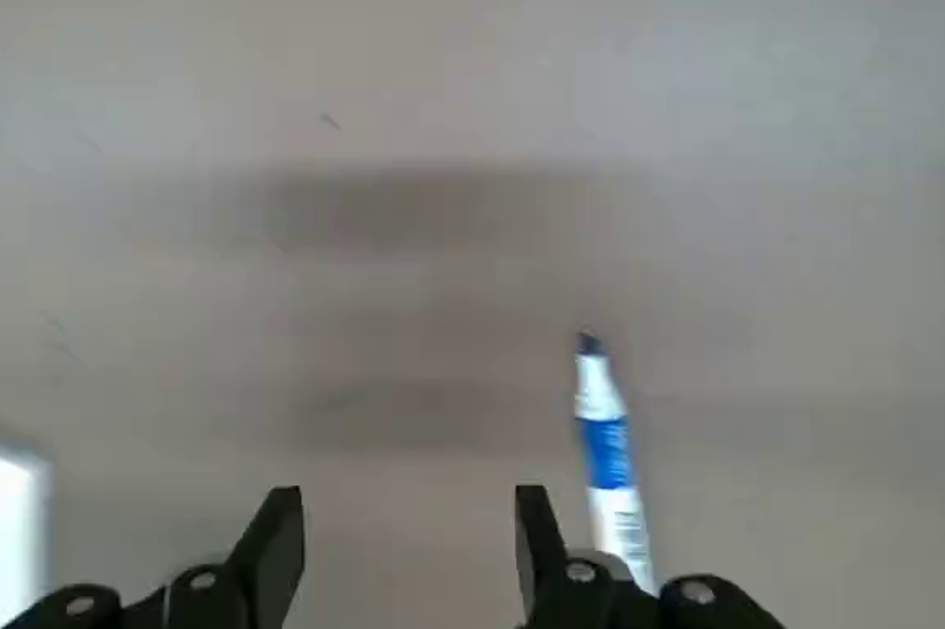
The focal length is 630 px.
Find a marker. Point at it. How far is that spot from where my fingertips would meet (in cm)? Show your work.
Where the fingertips would meet: pixel (412, 507), depth ~ 15.6 cm
Marker: pixel (608, 455), depth ~ 24.3 cm
Ahead = object depth - fingertip depth = 24.3 - 15.6 = 8.7 cm
Right of the fingertips ~ 7.1 cm
Down from the fingertips ~ 1.1 cm
Distance = sqrt(ahead**2 + right**2 + down**2) = sqrt(8.7**2 + 7.1**2 + 1.1**2) = 11.3 cm
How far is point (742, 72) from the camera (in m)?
0.213
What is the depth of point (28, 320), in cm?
28.1
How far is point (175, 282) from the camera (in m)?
0.265
